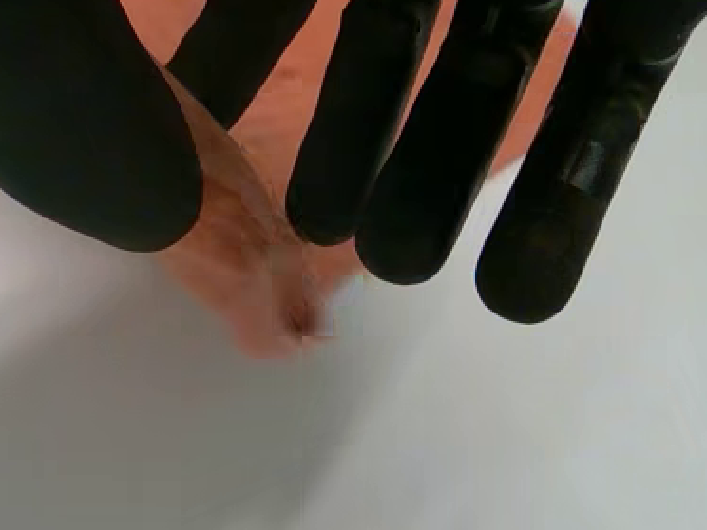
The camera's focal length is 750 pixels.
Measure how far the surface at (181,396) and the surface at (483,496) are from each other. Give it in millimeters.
121
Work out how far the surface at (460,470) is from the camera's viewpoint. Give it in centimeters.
28.1
